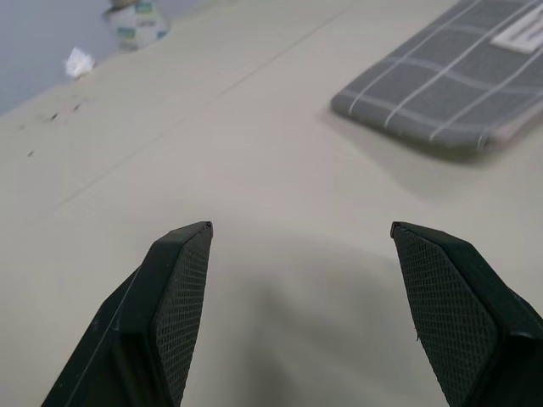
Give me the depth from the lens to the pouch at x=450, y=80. Roughly 20.5 cm
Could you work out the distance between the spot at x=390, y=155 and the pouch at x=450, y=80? Roughly 6.7 cm
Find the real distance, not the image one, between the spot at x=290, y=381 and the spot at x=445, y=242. Roughly 7.3 cm
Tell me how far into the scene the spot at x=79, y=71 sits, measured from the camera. Roughly 53.6 cm
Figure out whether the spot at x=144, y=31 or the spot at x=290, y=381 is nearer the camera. The spot at x=290, y=381
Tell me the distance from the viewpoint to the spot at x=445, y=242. Roughly 7.7 cm
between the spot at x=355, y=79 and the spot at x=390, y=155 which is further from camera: The spot at x=355, y=79
